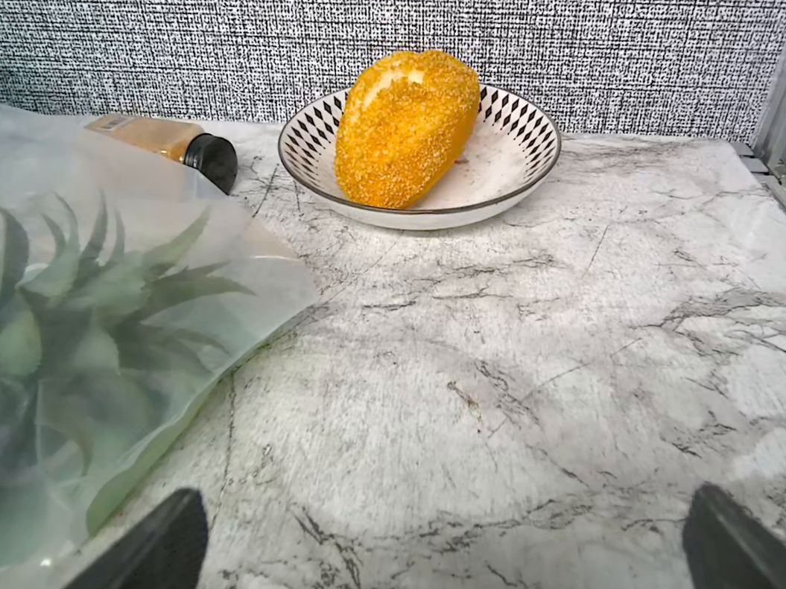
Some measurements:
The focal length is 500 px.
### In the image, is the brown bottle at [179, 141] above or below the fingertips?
above

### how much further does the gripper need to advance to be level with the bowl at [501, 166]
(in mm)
about 314 mm

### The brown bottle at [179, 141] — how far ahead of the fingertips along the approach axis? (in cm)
about 26.9 cm

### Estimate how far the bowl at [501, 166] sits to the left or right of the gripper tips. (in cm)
right by 4.0 cm

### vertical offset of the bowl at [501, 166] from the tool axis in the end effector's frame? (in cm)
down by 4.2 cm

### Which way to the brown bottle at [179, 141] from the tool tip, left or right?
left

